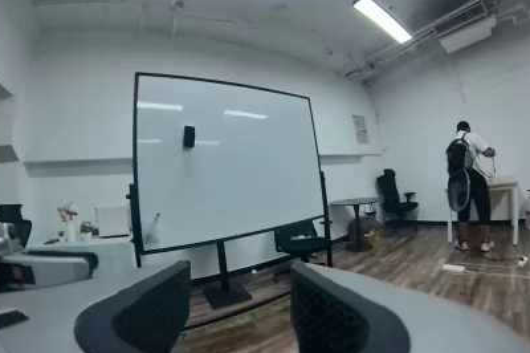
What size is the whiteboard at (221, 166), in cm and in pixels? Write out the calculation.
True size ≈ 93.0 cm
Edges: (208, 80), (232, 239)
Size in the image = sqrt((232 - 208)^2 + (239 - 80)^2) = 161 px
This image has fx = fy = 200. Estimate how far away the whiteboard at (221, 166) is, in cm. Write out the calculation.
Depth = focal length * true size / size in the image = 200 * 93.0 / 161 = 115.5 cm
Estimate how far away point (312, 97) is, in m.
3.218
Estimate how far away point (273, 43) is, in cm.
284.2
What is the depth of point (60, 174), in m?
1.688
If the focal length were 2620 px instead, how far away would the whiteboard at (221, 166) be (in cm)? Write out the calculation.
Depth = focal length * true size / size in the image = 2620 * 93.0 / 161 = 1513.4 cm
